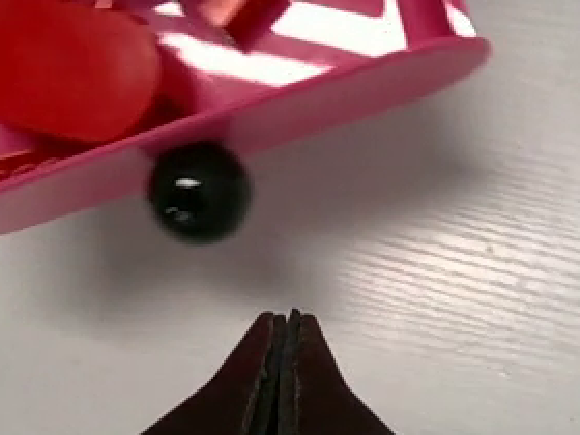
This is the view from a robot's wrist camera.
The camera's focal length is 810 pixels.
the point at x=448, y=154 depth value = 11.8in
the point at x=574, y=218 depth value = 11.1in
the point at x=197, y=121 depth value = 8.3in
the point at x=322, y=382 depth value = 4.2in
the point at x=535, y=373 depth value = 10.8in
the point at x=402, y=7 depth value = 9.3in
